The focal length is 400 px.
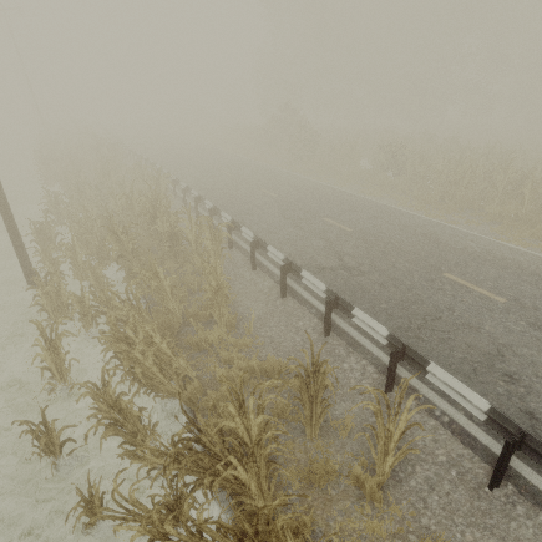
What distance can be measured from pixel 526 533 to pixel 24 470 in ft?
24.2

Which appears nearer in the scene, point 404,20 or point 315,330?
point 315,330

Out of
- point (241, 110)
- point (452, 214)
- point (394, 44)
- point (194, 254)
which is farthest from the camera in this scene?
point (241, 110)

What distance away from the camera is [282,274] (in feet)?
32.1

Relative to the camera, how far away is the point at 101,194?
1807 centimetres

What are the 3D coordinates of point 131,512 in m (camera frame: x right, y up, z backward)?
(-1.66, -2.88, -4.38)

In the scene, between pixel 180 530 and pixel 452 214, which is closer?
pixel 180 530

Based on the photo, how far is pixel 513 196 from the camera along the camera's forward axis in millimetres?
16777

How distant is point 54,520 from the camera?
540 centimetres

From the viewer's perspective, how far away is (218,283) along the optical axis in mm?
8378

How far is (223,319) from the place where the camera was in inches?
343

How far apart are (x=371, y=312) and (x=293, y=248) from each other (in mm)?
4393

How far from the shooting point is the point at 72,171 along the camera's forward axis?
68.7ft

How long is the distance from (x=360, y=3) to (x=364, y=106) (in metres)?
8.74

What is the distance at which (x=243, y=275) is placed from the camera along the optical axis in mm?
11401

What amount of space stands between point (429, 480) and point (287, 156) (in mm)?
27120

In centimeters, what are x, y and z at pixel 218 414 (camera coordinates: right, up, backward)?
(-84, -230, -611)

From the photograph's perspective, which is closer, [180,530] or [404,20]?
[180,530]

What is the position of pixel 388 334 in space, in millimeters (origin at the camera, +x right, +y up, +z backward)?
(2018, -1126, -6870)

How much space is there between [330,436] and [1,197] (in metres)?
10.4

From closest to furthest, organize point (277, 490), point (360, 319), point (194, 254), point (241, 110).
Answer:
1. point (277, 490)
2. point (360, 319)
3. point (194, 254)
4. point (241, 110)
